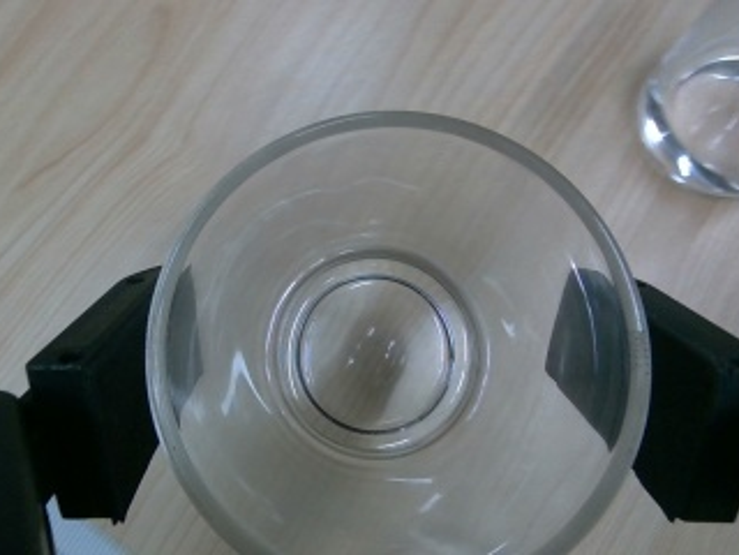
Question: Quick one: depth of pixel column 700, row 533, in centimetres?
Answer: 18.0cm

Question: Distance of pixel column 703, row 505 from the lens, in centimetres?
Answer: 7.7cm

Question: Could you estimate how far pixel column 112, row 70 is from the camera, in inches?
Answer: 8.1in

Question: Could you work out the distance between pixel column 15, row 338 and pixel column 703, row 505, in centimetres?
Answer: 21.6cm

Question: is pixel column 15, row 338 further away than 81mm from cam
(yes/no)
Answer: yes

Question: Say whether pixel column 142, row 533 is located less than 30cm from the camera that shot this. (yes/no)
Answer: yes

